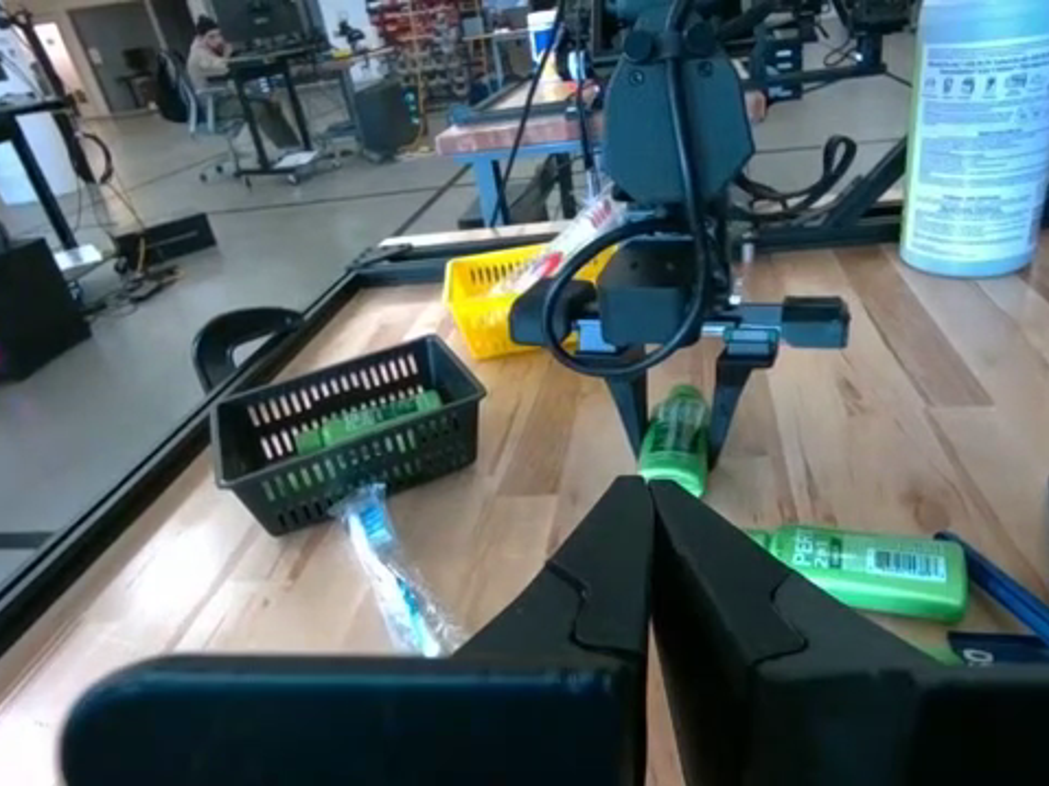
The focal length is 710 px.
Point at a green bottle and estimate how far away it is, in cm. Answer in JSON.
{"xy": [675, 438], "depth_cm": 40.7}
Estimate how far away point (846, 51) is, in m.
1.677
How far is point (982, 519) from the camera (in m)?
0.353
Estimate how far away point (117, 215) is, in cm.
420.8
